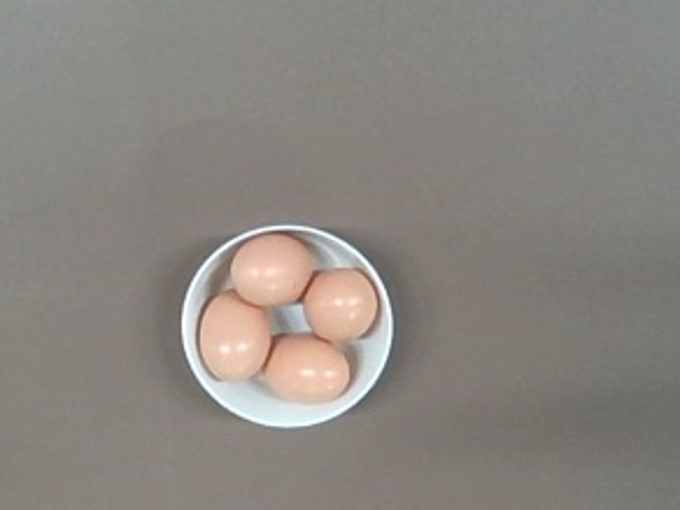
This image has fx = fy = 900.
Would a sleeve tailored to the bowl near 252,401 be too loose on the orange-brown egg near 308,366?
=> Yes
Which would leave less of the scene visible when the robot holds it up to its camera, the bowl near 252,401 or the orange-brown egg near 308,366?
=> The bowl
